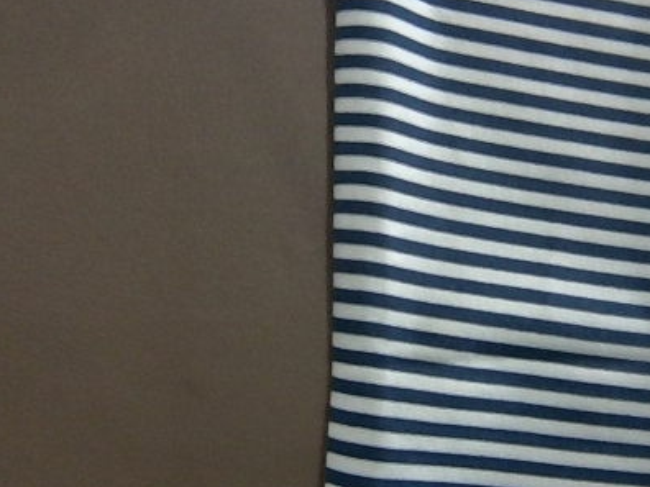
Q1. how far is it the point at (614, 133) to the point at (460, 35)
(in metres)
A1. 0.042 metres.

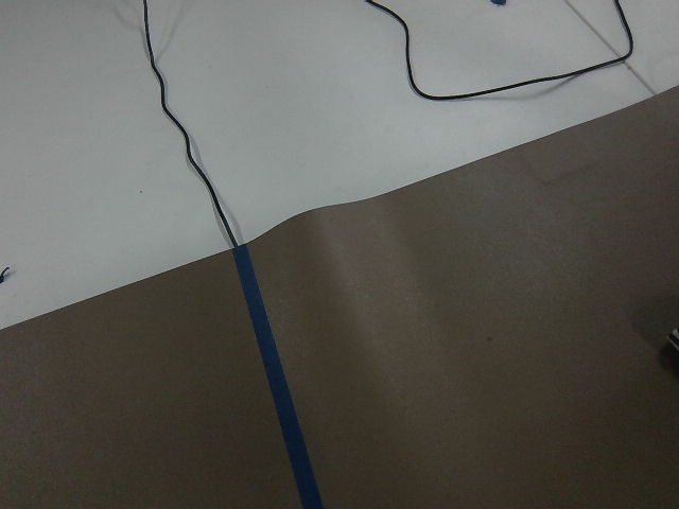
Q2. how far is it the point at (265, 42) to the point at (511, 458)
(in metres)
A2. 0.513 metres.

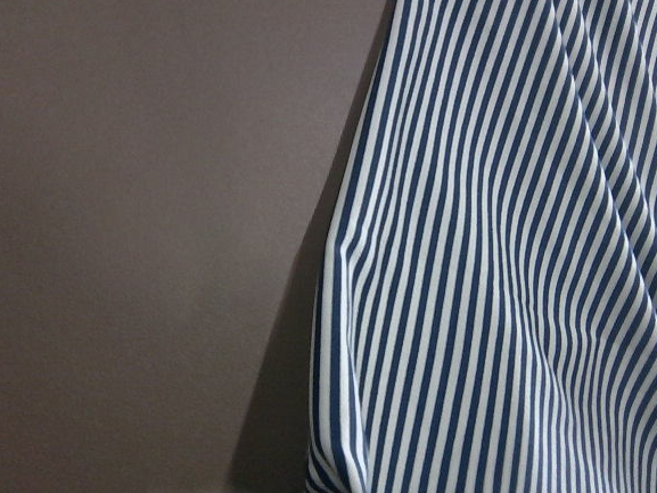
Q3. how far is it the point at (425, 186) to the point at (183, 73)
(in metres)
A3. 0.097 metres.

